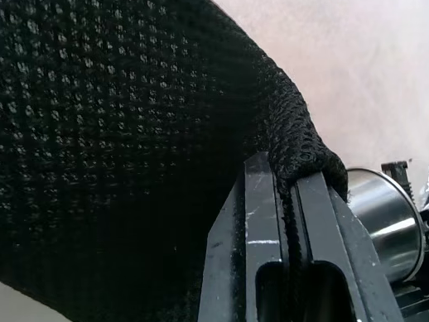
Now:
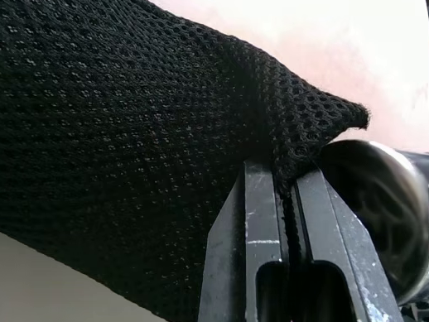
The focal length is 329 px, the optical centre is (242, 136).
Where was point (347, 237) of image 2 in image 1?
on the gripper
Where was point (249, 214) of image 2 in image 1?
on the gripper
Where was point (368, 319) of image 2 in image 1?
on the gripper
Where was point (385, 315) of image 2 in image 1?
on the gripper
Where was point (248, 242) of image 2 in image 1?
on the gripper
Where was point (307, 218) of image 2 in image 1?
on the gripper
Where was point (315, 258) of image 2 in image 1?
on the gripper
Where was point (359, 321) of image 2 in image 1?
on the gripper
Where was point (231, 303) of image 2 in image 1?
on the gripper
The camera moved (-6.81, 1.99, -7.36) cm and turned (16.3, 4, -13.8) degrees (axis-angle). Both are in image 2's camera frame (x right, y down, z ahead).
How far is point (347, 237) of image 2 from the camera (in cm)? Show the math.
Same point in image 1: it moves with the camera, so can't triangulate
Estimated depth ≈ 5.9 cm
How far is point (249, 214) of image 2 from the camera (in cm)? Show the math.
Same point in image 1: it moves with the camera, so can't triangulate
Estimated depth ≈ 6.2 cm
